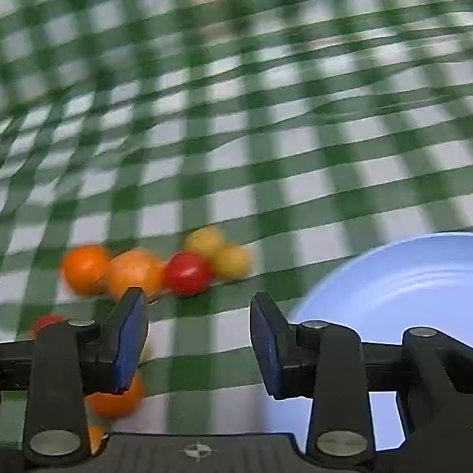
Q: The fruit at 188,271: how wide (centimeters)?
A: 3.8 cm
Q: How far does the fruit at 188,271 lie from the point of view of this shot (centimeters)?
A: 34.1 cm
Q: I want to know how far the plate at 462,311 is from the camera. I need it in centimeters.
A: 27.0 cm
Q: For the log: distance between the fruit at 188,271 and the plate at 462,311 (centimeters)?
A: 19.0 cm
